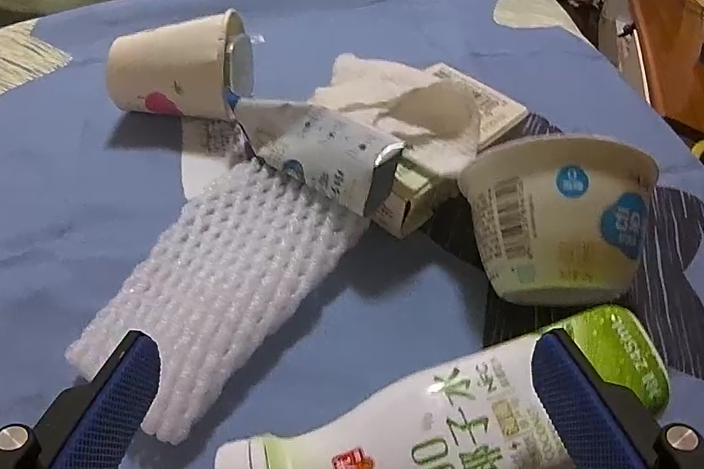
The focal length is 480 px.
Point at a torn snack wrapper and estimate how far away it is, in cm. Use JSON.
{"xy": [315, 144], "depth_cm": 23.6}
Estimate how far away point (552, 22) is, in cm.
43.2
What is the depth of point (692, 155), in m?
0.31
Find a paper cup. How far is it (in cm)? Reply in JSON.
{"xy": [561, 207], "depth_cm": 16.3}
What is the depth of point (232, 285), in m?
0.19
